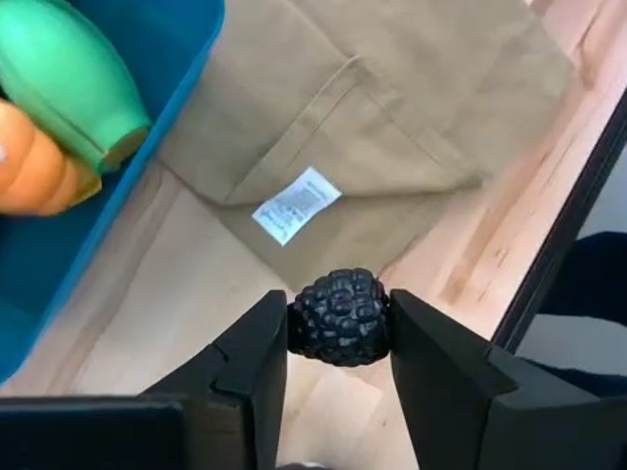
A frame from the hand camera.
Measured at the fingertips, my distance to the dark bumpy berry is 10 mm.
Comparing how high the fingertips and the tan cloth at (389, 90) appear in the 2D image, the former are lower.
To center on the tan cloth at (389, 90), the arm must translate right.
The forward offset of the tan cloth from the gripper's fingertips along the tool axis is 170 mm.
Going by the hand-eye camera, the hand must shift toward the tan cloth up.
